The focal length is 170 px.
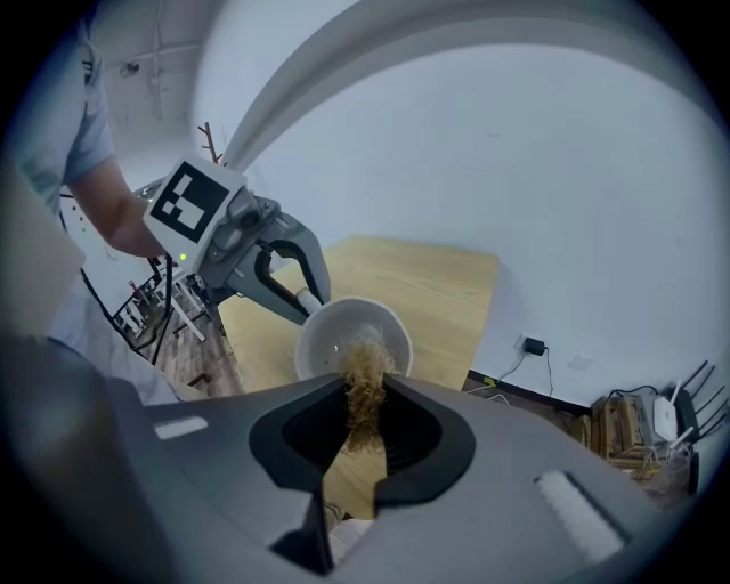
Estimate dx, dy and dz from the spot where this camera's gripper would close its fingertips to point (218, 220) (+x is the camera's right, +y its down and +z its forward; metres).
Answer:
(-0.114, -0.110, 0.003)

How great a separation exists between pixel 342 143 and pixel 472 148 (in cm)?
45.7

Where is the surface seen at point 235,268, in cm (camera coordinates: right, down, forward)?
(-12.7, -2.1, 14.3)

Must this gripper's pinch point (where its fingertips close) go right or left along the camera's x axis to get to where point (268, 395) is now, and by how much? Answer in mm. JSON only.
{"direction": "left", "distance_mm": 37}

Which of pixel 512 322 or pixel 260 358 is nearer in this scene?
pixel 260 358

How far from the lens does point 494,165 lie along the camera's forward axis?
0.32 meters

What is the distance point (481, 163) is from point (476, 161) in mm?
16

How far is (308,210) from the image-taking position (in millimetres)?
869

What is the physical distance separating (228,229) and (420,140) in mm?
535

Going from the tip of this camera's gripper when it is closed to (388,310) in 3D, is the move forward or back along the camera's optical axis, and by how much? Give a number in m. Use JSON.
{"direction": "forward", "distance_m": 0.047}

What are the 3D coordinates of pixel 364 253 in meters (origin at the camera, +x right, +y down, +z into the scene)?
(-0.008, -0.120, 0.560)

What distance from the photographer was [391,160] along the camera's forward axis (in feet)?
1.55

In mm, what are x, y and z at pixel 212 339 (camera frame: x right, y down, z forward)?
(-1729, 552, 1514)

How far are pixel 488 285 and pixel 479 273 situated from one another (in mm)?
54

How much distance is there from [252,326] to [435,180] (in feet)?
2.00

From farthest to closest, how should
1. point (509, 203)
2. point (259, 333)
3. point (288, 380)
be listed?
1. point (509, 203)
2. point (259, 333)
3. point (288, 380)

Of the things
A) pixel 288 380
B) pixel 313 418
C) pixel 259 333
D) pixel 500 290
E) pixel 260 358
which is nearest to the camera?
pixel 313 418

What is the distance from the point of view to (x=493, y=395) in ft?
2.31

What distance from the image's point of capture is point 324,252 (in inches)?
24.85

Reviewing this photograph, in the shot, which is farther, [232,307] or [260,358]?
[232,307]

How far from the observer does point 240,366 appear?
0.793 ft

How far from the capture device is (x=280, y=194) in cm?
95.7

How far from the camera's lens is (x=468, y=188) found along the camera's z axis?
39.4 cm

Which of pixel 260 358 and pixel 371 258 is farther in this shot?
pixel 371 258

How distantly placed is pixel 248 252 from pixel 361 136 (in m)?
0.60

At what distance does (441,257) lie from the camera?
1.518 ft

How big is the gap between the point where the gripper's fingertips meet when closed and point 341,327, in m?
0.06
